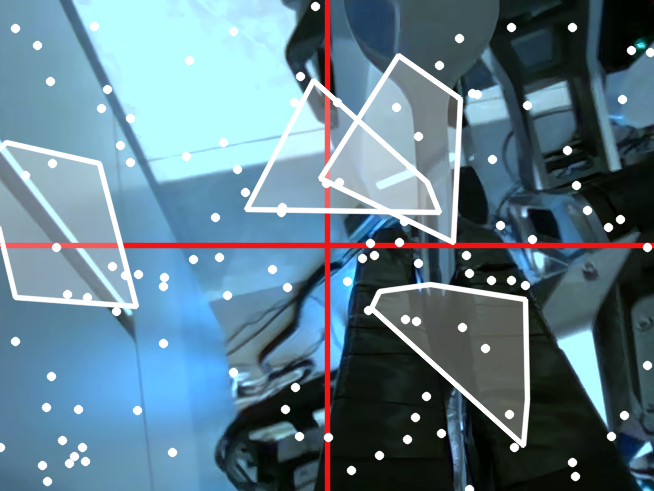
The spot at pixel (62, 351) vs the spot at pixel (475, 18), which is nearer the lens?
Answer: the spot at pixel (475, 18)
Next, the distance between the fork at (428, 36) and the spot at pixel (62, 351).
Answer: about 47.6 cm
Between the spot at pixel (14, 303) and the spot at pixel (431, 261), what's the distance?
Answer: about 41.0 cm
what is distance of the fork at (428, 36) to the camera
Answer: about 11.1 cm
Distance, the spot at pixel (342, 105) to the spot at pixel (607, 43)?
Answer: about 32.3 cm
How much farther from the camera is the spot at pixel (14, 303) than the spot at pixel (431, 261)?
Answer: about 33.8 cm
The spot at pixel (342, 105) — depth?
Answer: about 77.6 cm
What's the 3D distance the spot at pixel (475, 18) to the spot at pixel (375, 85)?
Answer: about 64.4 cm
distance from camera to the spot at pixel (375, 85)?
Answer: about 73.8 cm
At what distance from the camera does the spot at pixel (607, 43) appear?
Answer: about 74.2 cm
